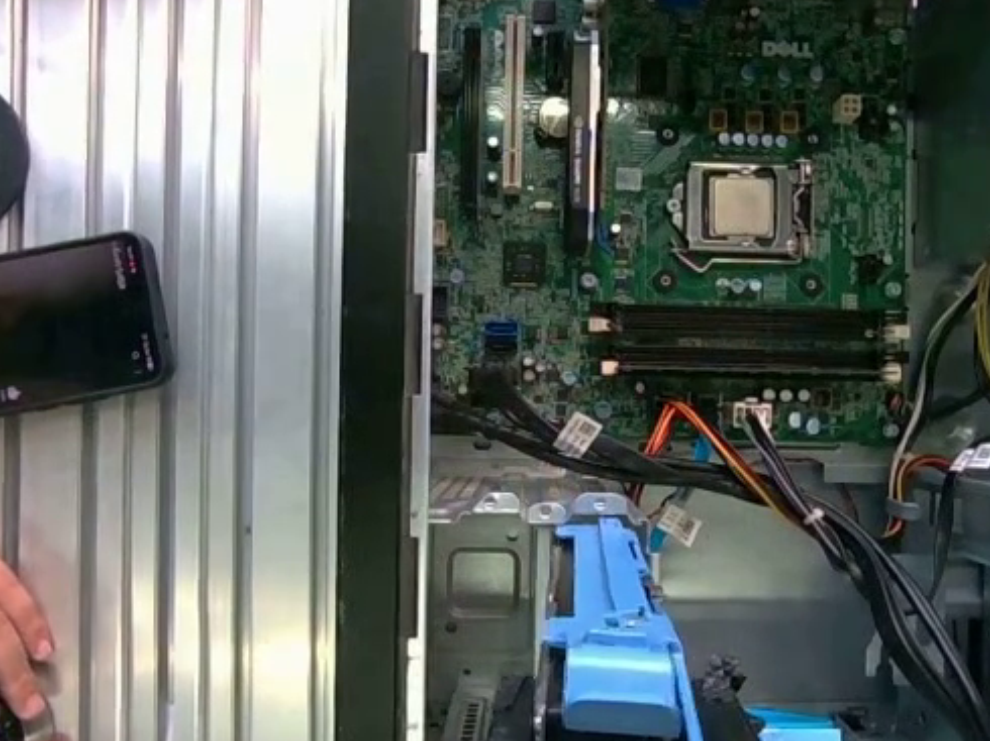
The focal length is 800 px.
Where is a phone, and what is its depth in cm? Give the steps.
Position in the image: (61, 324)
Endpoints: (20, 253), (49, 406)
Apparent size = √((49 − 20)² + (406 − 253)²) = 156 px
Real size ≈ 7.8 cm
Distance = focal length × real size ÷ apparent size = 800 × 7.8 ÷ 156 = 40.0 cm
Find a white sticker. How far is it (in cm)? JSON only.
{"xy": [580, 427], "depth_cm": 32.8}
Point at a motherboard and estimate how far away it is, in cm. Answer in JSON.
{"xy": [671, 174], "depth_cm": 40.4}
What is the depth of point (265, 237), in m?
0.412
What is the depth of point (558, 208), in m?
0.401
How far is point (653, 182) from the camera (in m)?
0.403
